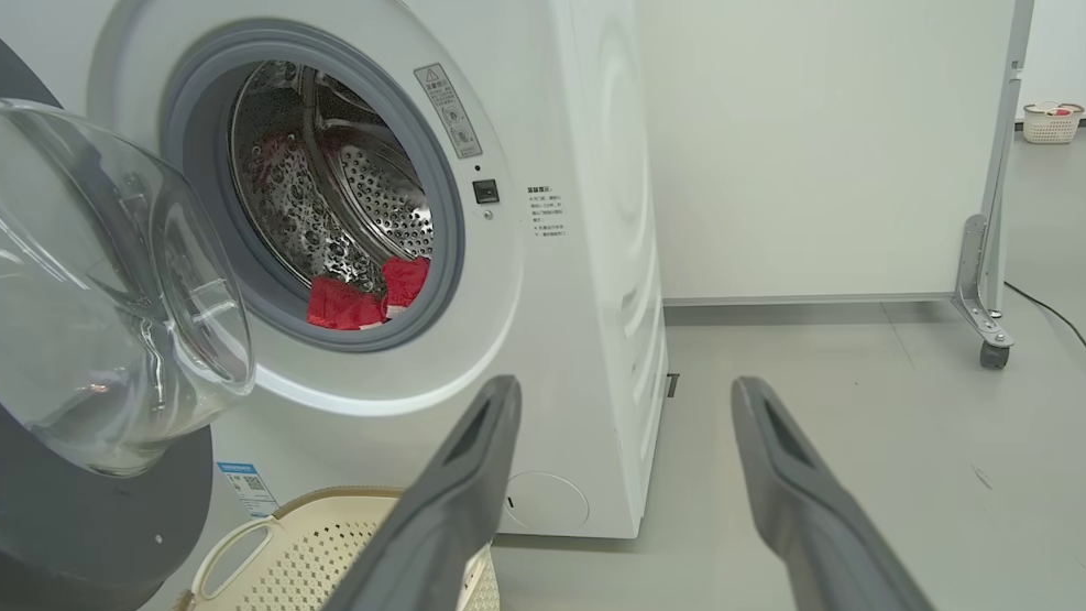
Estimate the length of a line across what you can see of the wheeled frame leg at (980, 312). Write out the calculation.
Physical size: about 24.8 cm
Opposite edges: (963, 233), (992, 367)
Size in the image = sqrt((992 - 963)^2 + (367 - 233)^2) = 137 px
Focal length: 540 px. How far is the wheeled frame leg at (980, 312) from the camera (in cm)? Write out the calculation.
Depth = focal length * physical size / size in the image = 540 * 24.8 / 137 = 97.8 cm
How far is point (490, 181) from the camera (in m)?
0.478
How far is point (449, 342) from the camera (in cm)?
57.9
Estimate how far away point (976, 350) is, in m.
0.972
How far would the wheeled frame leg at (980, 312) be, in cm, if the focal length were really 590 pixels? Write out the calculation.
Depth = focal length * physical size / size in the image = 590 * 24.8 / 137 = 106.8 cm
